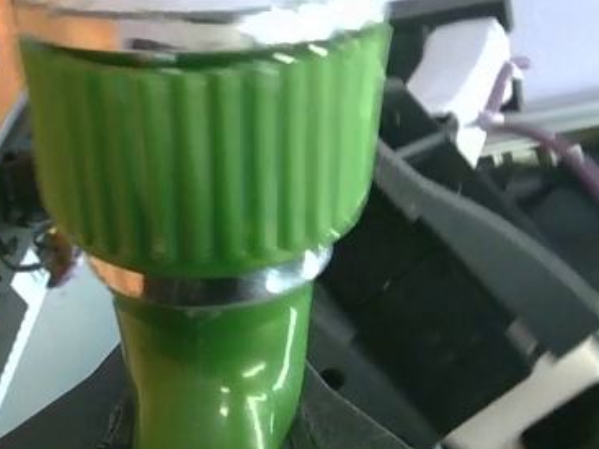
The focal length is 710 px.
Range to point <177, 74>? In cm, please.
6.3 cm
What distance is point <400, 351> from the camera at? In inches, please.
8.1 in
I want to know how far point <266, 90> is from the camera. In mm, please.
65 mm
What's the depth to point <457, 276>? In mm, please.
203 mm
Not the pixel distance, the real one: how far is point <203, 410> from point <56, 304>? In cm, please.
60.1 cm
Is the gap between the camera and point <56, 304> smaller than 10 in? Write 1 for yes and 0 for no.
0
